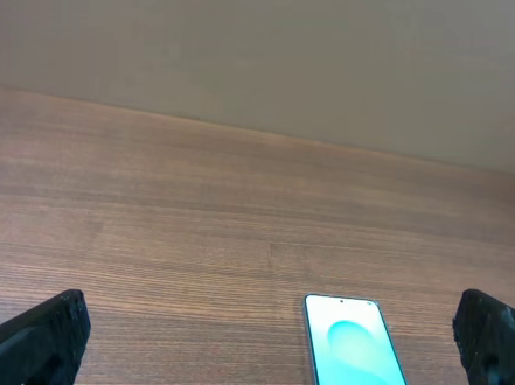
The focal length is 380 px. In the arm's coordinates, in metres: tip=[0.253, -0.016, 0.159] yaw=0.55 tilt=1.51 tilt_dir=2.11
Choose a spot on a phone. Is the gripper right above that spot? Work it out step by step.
Phone: pixel (353, 355)
Spot straight below the gripper: below the image
Gap right in the image ≈ 0.100 m
Gap up in the image ≈ 0.117 m
Image right, in the arm's axes = (cos(yaw), sin(yaw)) = (cos(0.55), sin(0.55)) = (0.853, 0.523)
Image up, in the arm's axes = (-sin(yaw), cos(yaw)) = (-0.523, 0.853)
Move = gap right × image right + gap up × image up = 0.100 × (0.853, 0.523) + 0.117 × (-0.523, 0.853) = (0.024, 0.152) m
Target = tip + move = (0.253, -0.016) + (0.024, 0.152) = (0.277, 0.136) m
Distance to move = √(0.024² + 0.152²) = 0.154 m
Lined up (within 0.02 m)? 0.154 ≥ 0.02, so no
